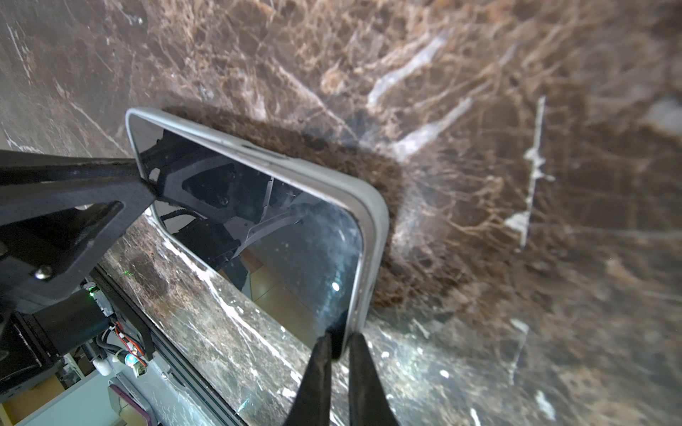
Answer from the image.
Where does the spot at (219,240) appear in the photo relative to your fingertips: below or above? Above
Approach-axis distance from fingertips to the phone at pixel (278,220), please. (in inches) 0.7
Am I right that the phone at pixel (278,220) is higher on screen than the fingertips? Yes
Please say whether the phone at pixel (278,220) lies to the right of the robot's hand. No
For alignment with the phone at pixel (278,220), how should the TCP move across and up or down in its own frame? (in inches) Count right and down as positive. (-0.9, -1.7)
